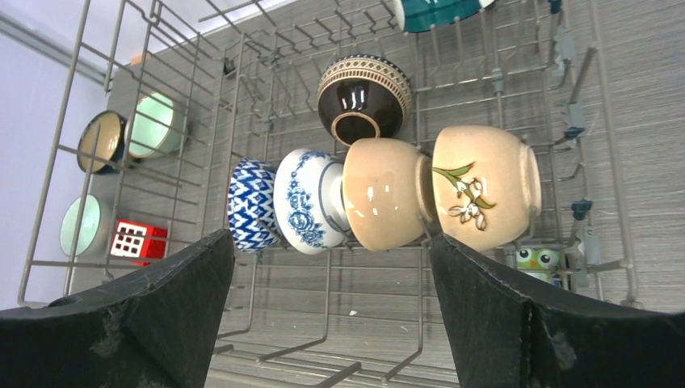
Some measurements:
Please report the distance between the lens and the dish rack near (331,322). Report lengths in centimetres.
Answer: 43.2 centimetres
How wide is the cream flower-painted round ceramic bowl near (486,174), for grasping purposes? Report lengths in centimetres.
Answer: 8.2 centimetres
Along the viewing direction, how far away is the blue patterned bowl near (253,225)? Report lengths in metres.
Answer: 0.381 metres
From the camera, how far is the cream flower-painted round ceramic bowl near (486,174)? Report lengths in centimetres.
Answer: 26.2 centimetres
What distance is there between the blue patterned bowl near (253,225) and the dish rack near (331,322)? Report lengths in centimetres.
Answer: 15.8 centimetres
